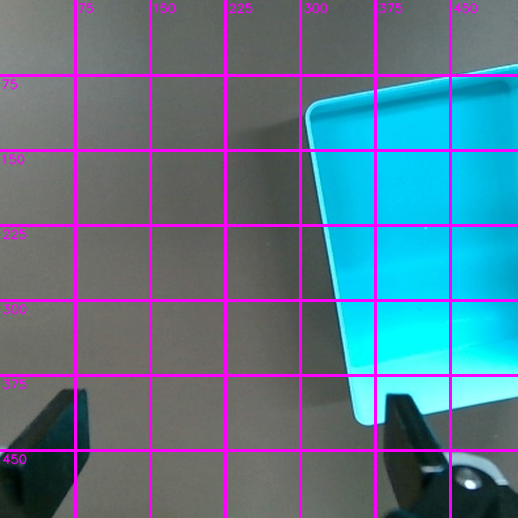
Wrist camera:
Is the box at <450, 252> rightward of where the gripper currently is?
yes
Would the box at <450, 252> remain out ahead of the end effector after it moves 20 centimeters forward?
yes
